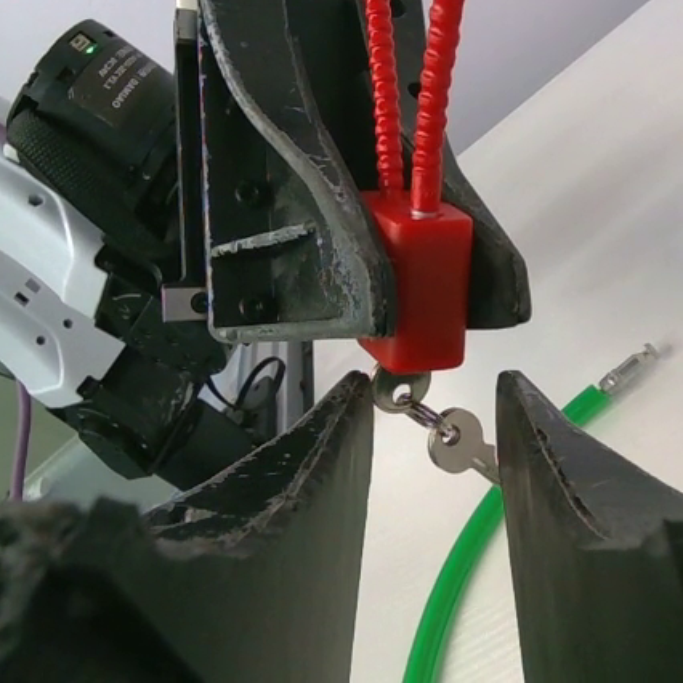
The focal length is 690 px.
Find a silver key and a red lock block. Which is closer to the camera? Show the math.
Silver key: at (460, 449), depth ≈ 16.0 cm
Red lock block: at (427, 242), depth ≈ 12.6 cm
Comparison: 12.6 < 16.0
Closer: red lock block
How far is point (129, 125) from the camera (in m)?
0.257
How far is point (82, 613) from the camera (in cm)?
4.1
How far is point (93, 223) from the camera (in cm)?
29.3
